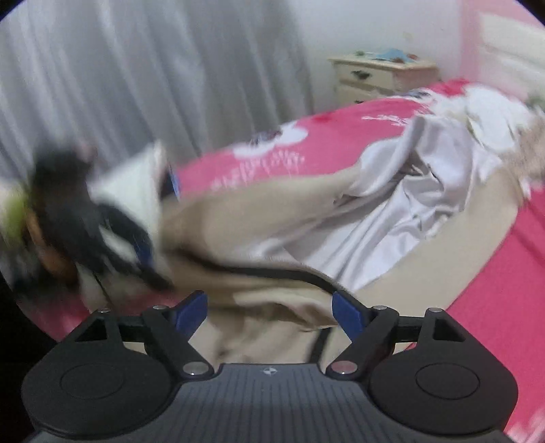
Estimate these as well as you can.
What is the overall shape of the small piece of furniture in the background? Box-like, with a flat top.
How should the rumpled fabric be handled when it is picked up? It should be grasped gently by an edge or a raised fold and lifted slowly so that it does not snag.
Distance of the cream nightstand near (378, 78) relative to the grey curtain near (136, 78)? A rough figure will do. 1.26 meters.
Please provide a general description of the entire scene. A rumpled length of fabric lies across a bright pinkish-red surface, with black gripper parts visible in the foreground. A blurred dark object appears at the left, and grey drapery and a small pale piece of furniture are visible in the background.
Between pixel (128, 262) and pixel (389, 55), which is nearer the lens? Pixel (128, 262).
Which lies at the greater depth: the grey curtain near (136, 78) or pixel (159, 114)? Pixel (159, 114).
